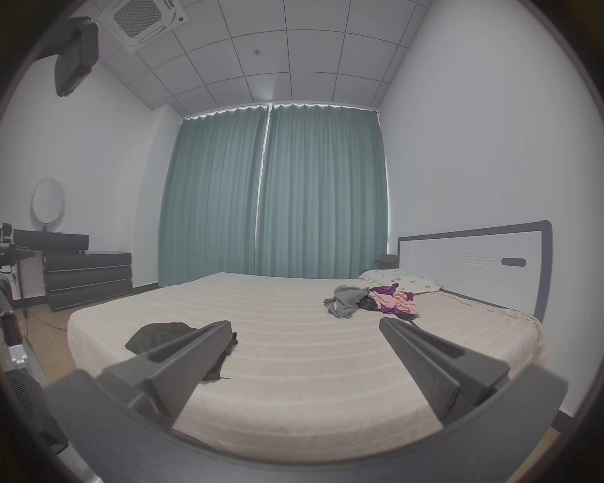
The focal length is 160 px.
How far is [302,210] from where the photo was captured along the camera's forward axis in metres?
1.99

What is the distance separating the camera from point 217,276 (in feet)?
4.93

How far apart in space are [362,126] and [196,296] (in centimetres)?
277.8

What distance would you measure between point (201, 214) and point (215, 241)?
1.483 feet

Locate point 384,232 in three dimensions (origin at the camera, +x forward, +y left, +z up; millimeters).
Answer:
(1977, -1074, 121)

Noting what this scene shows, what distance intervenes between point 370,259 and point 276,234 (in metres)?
1.24

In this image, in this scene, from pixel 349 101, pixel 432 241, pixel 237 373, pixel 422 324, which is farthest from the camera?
pixel 349 101

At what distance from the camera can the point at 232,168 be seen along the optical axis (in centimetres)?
202.6

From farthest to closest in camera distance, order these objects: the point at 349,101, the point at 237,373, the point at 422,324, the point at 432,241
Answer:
the point at 349,101
the point at 432,241
the point at 422,324
the point at 237,373

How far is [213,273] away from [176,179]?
157.6cm

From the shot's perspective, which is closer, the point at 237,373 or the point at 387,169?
the point at 237,373

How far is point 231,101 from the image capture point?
1.91 m

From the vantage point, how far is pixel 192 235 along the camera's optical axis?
203.2cm

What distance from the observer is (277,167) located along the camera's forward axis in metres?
2.01

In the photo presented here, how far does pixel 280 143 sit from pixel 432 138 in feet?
5.85

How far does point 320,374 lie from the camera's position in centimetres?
34.0

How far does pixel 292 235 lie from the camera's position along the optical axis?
1.99 m

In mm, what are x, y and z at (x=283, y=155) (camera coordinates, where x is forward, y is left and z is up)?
(2009, 237, 1143)

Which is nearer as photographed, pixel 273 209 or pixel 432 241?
pixel 432 241

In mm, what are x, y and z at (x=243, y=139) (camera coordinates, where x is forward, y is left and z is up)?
(2030, 829, 1463)

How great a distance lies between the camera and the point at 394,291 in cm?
76.4

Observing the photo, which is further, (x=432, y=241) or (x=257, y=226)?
(x=257, y=226)

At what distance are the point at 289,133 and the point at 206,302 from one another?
88.24 inches
